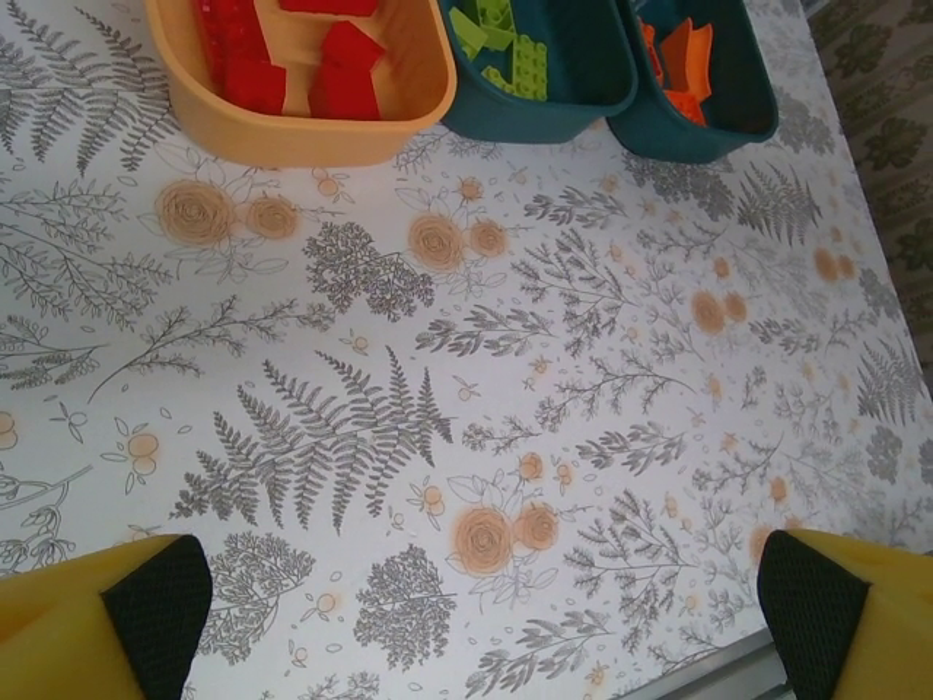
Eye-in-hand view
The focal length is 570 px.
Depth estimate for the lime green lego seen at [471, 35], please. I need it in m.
Approximately 0.40 meters.

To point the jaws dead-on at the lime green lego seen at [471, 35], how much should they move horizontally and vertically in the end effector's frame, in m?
0.00 meters to the left / 0.10 meters up.

